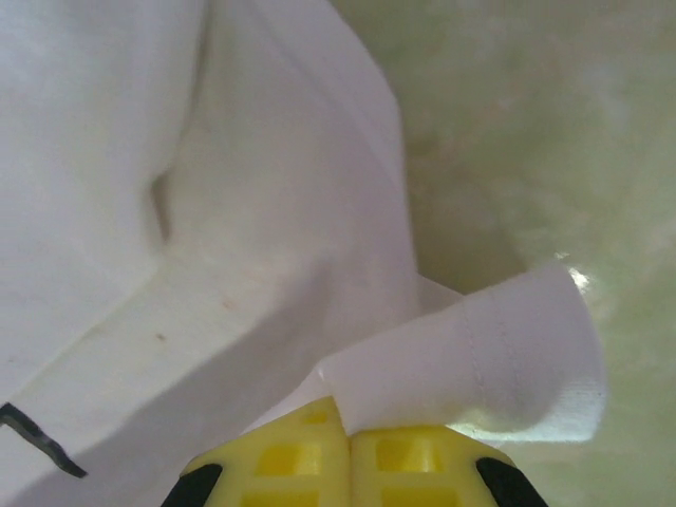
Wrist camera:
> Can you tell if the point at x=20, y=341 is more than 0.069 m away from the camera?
Yes.
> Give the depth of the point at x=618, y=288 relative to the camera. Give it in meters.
Approximately 0.122 m.
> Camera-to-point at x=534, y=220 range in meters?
Approximately 0.119 m.
